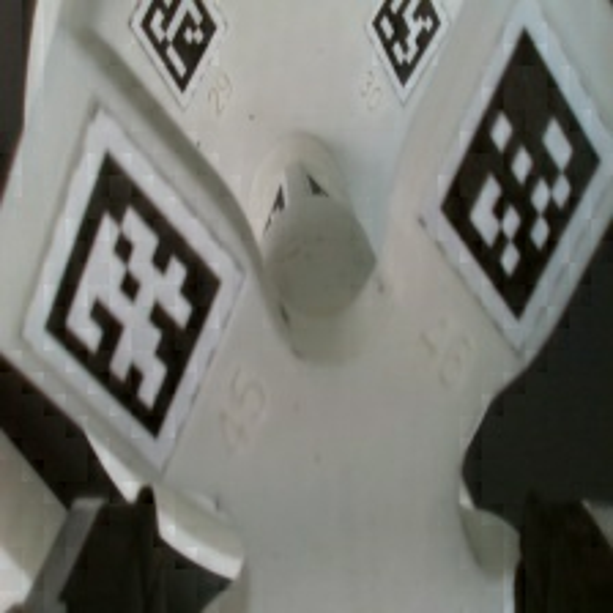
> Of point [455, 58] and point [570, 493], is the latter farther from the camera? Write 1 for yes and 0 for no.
1
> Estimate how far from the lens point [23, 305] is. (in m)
Close to 0.068 m.
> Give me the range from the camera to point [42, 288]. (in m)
Close to 0.067 m.
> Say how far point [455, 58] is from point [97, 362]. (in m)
They're about 0.065 m apart.
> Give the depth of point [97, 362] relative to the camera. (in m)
The camera is 0.071 m from point [97, 362].
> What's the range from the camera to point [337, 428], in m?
Looks like 0.078 m.
